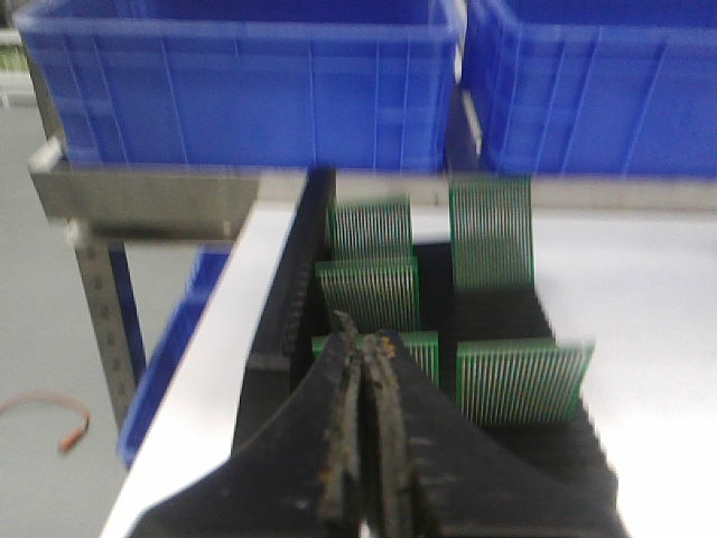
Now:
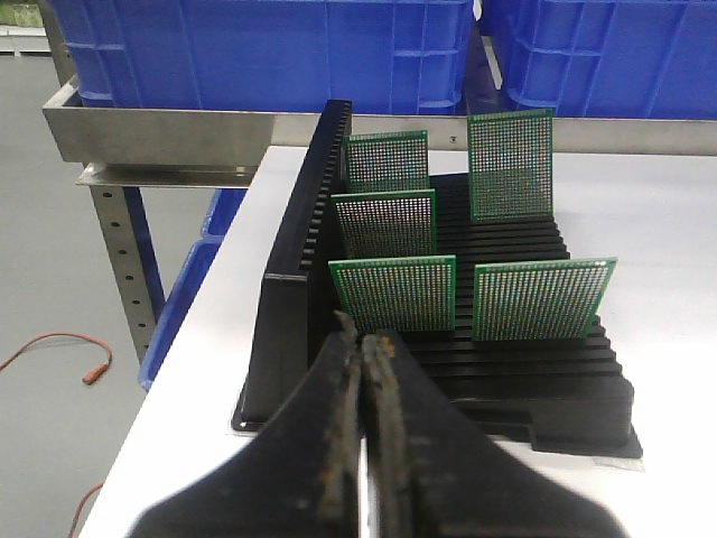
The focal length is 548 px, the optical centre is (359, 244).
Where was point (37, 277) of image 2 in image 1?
[16, 332]
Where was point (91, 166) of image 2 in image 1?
[75, 227]
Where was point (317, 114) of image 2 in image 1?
[302, 173]
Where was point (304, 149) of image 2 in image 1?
[289, 210]
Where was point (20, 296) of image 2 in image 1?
out of view
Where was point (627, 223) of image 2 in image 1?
[608, 287]
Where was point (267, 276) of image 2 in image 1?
[248, 360]
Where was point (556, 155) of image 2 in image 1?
[536, 216]
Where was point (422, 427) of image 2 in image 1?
on the gripper
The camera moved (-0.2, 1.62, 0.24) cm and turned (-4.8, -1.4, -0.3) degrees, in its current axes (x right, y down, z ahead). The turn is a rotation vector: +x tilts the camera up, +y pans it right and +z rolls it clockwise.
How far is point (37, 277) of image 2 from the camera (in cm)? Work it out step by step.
Match in image 1: (16, 332)
Lens distortion: small
Without the rotation = (16, 332) rotated by (4.8, 1.4, 0.3) degrees = (37, 283)
Parallax in y = 283 - 277 = 6 px, too small to triangulate
Estimated depth ≈ 163.9 cm
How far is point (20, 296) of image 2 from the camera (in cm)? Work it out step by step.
Match in image 1: out of view, so can't triangulate
Estimated depth ≈ 156.3 cm
